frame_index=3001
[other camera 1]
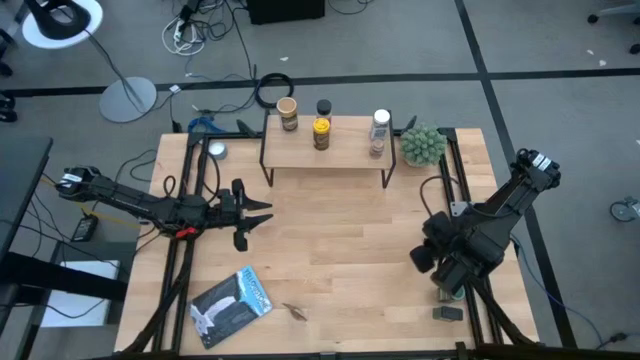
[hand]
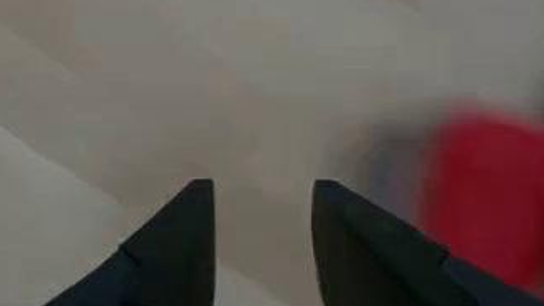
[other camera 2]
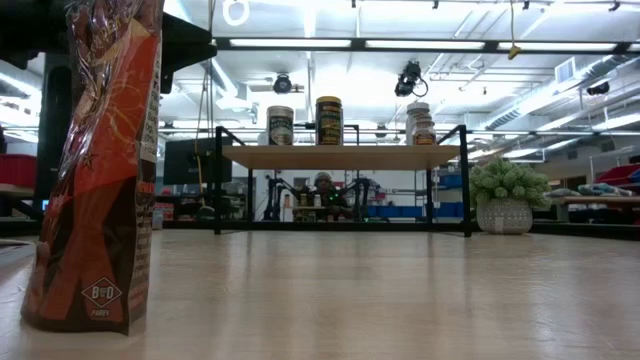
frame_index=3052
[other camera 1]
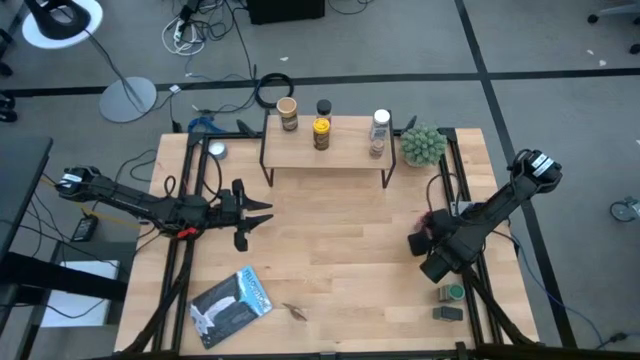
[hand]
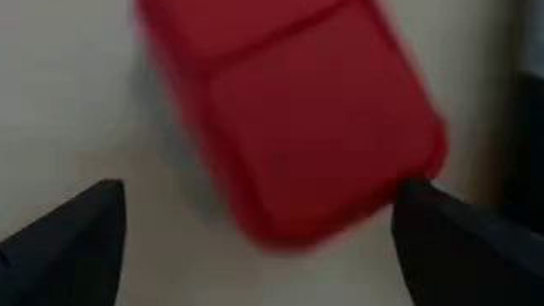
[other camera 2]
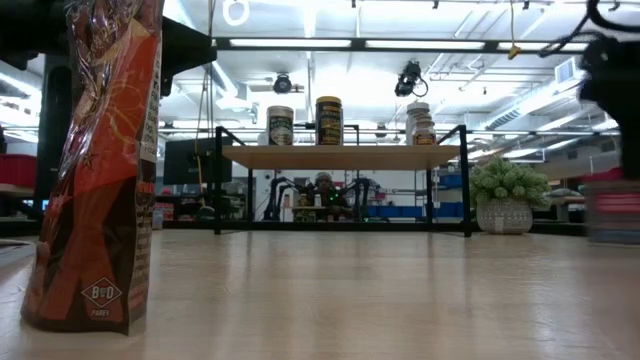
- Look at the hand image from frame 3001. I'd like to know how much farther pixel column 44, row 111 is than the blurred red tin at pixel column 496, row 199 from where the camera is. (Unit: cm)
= 4.8
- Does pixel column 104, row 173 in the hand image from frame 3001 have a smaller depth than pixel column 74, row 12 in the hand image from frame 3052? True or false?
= false
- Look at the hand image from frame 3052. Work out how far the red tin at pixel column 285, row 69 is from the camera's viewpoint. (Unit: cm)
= 11.5
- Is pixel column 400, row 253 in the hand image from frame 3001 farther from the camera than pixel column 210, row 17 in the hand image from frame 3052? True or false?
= false
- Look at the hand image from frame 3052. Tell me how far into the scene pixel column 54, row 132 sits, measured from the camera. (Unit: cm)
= 16.8
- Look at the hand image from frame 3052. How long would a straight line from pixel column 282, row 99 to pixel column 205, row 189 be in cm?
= 7.2
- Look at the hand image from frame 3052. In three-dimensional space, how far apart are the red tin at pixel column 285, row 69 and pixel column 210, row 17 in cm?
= 1.9
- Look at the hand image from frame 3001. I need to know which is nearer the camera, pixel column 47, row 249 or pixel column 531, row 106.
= pixel column 47, row 249
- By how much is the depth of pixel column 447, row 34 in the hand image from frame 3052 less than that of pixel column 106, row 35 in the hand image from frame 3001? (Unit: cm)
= 6.5
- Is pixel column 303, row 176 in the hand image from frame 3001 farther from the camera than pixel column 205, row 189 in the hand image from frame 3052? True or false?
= true
